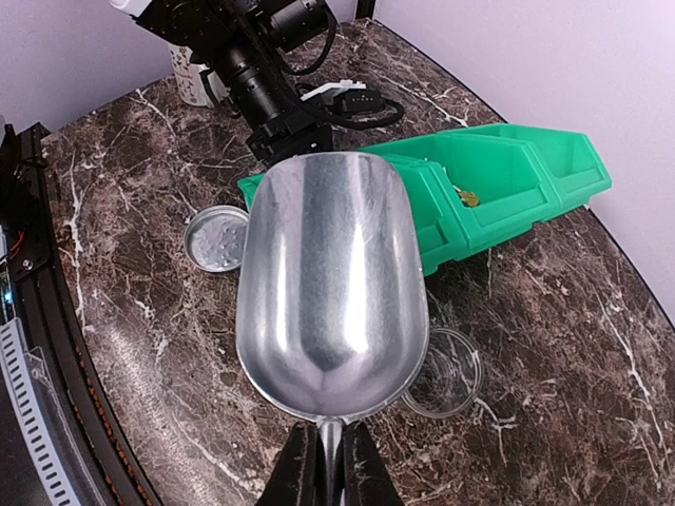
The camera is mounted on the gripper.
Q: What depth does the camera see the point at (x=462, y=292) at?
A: Estimated at 401 millimetres.
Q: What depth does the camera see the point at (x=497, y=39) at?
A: Estimated at 504 millimetres.
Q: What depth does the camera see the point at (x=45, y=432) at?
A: Estimated at 274 millimetres.
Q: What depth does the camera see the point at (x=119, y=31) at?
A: Estimated at 452 millimetres.
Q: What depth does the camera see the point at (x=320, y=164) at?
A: Estimated at 128 millimetres.
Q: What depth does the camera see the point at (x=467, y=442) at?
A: Estimated at 322 millimetres.
